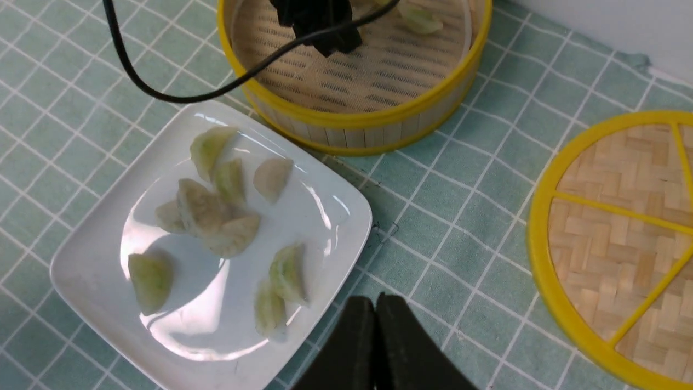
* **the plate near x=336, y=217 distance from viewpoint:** 46.8cm
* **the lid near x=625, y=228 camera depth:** 42.1cm
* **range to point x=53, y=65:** 58.0cm
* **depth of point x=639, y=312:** 39.9cm
